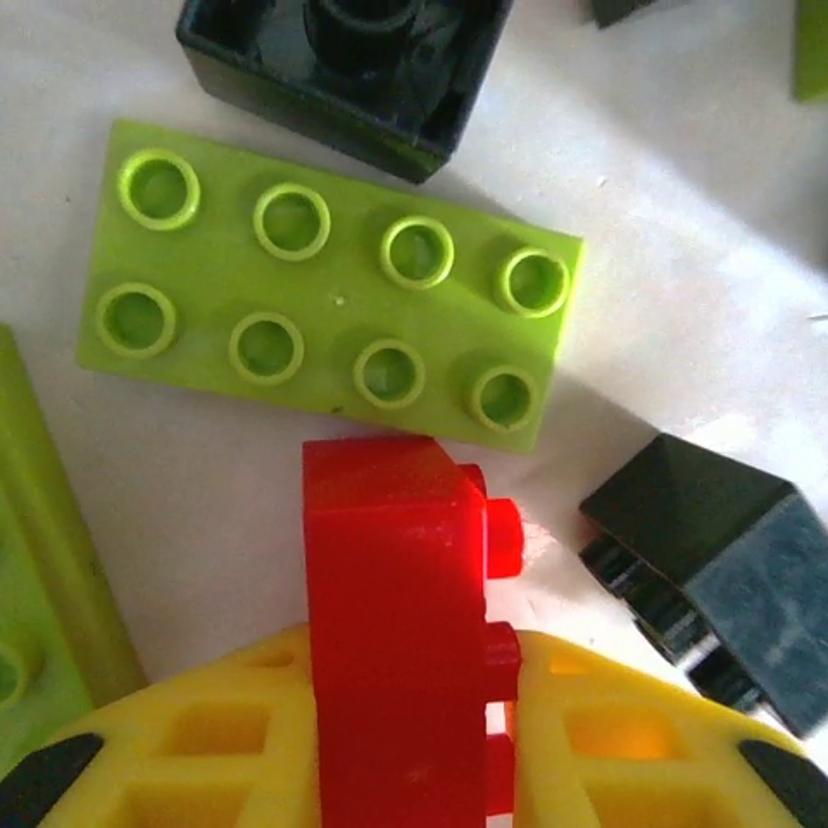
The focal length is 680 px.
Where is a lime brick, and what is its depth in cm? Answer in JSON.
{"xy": [332, 283], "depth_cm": 8.7}
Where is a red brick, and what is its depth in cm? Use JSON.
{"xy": [399, 621], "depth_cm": 7.0}
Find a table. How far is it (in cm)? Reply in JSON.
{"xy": [701, 261], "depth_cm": 10.7}
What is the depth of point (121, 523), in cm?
10.0
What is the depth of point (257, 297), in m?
0.087
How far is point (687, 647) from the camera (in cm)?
8.4
